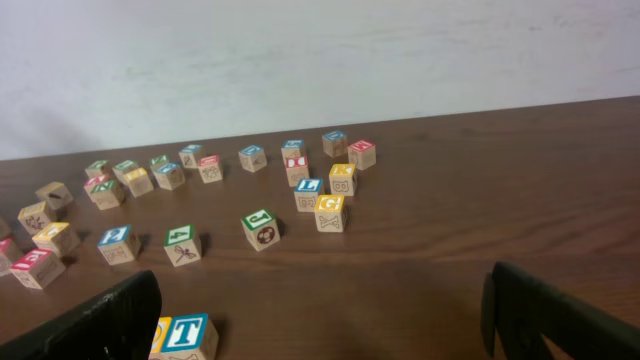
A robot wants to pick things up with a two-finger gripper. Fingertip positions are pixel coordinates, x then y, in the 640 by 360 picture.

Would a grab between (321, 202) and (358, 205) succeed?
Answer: No

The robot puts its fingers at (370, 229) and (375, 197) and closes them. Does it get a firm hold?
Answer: No

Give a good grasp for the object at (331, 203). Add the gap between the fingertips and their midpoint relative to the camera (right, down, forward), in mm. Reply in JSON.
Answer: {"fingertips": [[313, 217], [350, 222]], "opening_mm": 45, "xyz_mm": [17, 47, 369]}

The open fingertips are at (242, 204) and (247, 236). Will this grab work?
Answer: No

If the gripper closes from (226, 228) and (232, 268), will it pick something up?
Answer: No

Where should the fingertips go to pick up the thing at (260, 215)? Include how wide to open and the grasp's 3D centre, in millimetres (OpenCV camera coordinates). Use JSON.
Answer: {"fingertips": [[240, 246], [283, 224]], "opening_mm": 54, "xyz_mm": [-61, 63, 364]}

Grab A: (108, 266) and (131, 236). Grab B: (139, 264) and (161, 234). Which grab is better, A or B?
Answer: A

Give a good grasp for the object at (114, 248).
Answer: [[99, 255], [146, 245]]

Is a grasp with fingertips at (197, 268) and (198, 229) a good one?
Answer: Yes

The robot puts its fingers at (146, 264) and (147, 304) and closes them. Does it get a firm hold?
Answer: No

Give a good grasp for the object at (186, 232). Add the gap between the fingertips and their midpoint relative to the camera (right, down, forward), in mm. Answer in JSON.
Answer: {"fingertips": [[162, 258], [210, 244]], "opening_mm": 53, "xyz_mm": [-144, 80, 359]}

